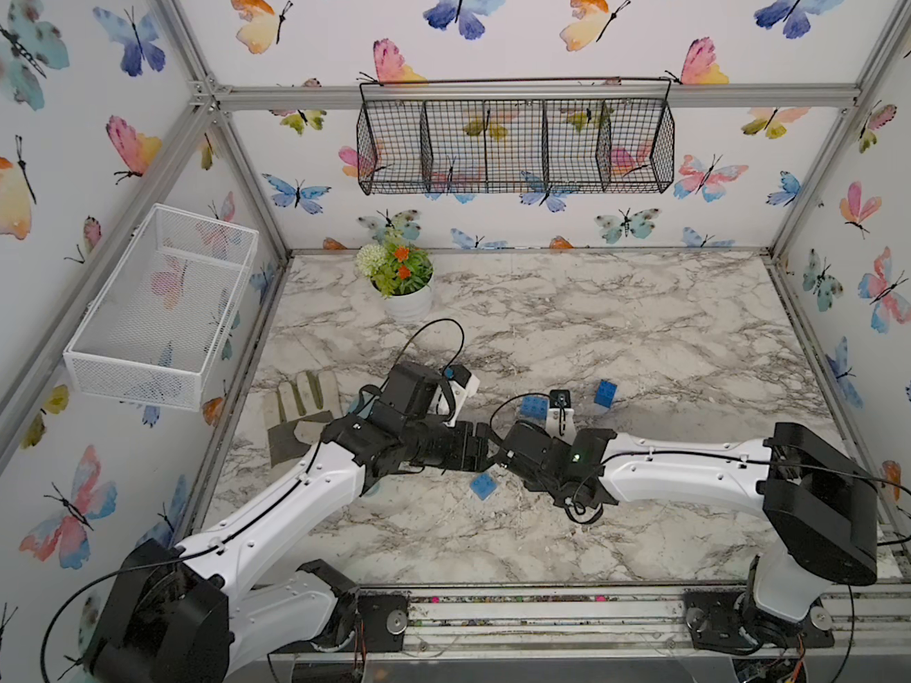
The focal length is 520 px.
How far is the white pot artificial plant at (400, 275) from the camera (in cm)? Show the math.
Endpoints: (375, 292), (426, 258)
Real size ≈ 11.5 cm
Apparent size = sqrt((426 - 375)^2 + (292 - 258)^2) = 61 px
Distance from the camera = focal length * real size / apparent size = 520 * 11.5 / 61 = 98.0 cm
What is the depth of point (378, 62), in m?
0.924
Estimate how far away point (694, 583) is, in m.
0.803
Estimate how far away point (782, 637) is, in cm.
64.6
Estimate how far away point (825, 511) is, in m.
0.448
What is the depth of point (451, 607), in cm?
77.3
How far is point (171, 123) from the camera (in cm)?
88.6
